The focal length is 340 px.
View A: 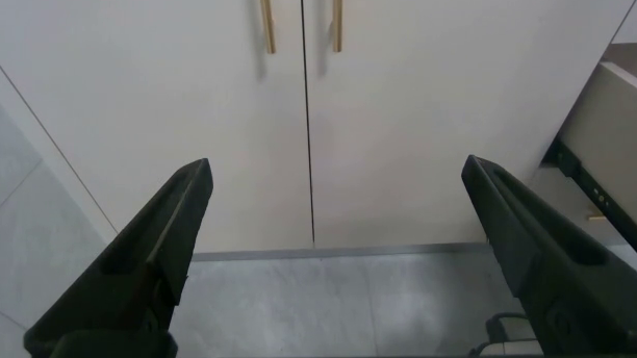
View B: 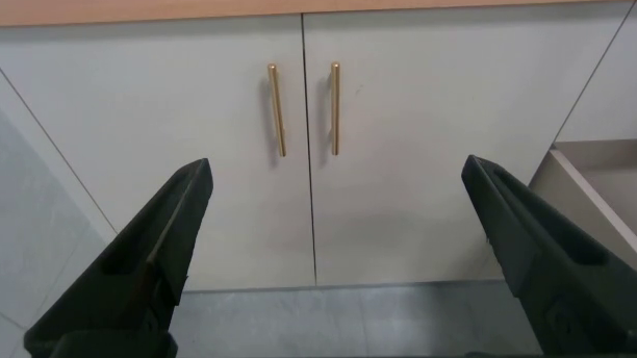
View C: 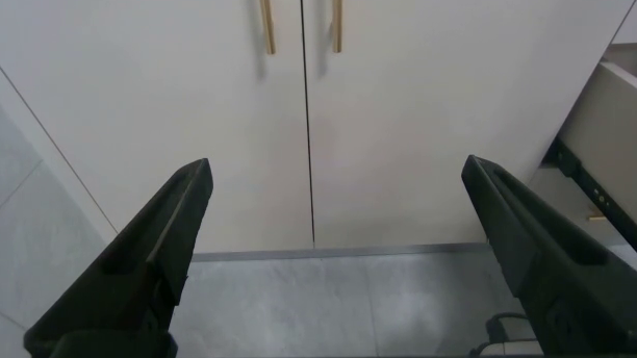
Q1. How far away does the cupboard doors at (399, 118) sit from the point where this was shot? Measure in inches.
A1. 21.5 inches

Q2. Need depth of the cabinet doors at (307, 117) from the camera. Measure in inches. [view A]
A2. 21.3 inches

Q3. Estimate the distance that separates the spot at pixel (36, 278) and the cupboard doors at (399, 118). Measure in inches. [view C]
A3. 25.2 inches

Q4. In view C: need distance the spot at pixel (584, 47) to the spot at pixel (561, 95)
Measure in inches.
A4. 3.0 inches

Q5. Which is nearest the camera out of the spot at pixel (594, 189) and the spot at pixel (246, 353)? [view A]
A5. the spot at pixel (594, 189)

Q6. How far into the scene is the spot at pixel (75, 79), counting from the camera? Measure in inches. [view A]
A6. 18.5 inches

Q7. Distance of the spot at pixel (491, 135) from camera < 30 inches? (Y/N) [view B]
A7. Y

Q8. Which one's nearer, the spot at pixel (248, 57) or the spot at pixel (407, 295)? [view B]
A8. the spot at pixel (248, 57)

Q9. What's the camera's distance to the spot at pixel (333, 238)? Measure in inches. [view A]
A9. 29.9 inches

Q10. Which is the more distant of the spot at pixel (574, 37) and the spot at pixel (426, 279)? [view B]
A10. the spot at pixel (426, 279)

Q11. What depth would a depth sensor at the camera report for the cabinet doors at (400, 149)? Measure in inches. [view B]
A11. 23.0 inches

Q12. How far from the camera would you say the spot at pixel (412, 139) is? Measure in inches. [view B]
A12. 22.5 inches

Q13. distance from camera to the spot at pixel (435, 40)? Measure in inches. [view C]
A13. 18.2 inches

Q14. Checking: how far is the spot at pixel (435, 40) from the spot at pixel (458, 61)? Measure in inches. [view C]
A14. 2.0 inches

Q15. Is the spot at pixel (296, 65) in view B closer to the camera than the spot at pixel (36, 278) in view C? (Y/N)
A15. Y

